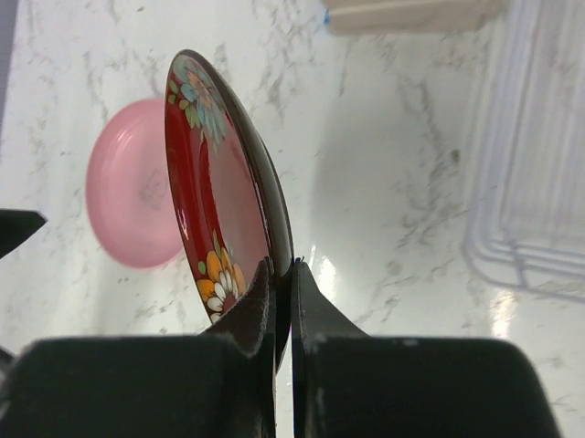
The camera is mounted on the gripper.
Input: How far into the scene is the surface at x=148, y=69, counting from the camera?
Output: 45.1 cm
Input: How far into the scene is the surface at x=174, y=261, counting from the camera?
Output: 42.4 cm
Input: How far into the scene is the surface at x=116, y=147, counting from the camera?
Output: 45.2 cm
Input: How far into the scene is the surface at x=187, y=228, counting from the camera?
Output: 23.2 cm
Input: How far into the scene is the surface at x=438, y=297, counting from the camera?
Output: 29.9 cm
Input: How far into the scene is the surface at x=299, y=113, counting from the camera?
Output: 35.8 cm
Input: Estimate, in the real 3D scene, the distance from the surface at x=148, y=69 to the surface at x=187, y=228.
Output: 31.5 cm
Input: What's the camera depth reading for the surface at x=369, y=245?
Output: 32.5 cm
